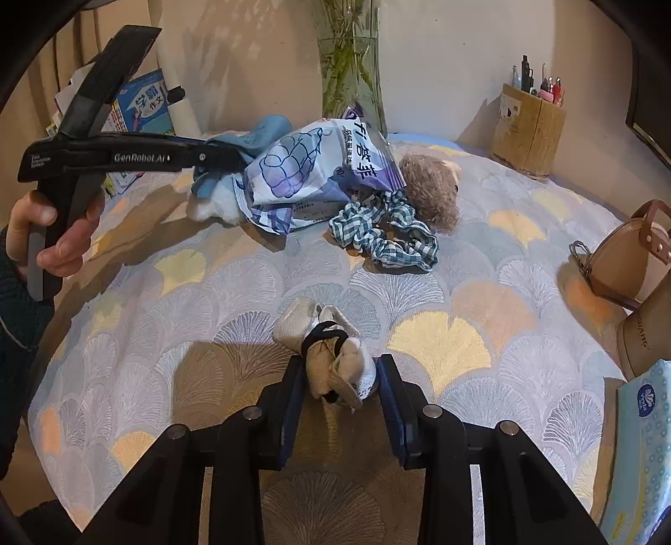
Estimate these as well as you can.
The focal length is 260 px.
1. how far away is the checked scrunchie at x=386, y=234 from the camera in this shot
That's 16.3 cm.
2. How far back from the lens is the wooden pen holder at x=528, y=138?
Roughly 20.9 cm from the viewpoint.
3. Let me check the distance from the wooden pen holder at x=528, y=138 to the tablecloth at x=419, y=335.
About 29.6 cm apart.
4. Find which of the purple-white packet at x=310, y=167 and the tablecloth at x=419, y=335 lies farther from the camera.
Probably the purple-white packet.
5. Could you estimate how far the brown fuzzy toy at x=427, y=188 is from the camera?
14.5 cm or so.
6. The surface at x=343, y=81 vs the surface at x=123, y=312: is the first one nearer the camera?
nope
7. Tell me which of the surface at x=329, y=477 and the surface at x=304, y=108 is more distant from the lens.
The surface at x=304, y=108 is farther.
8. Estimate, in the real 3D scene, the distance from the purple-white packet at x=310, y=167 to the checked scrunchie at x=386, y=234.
The distance is about 6.8 cm.
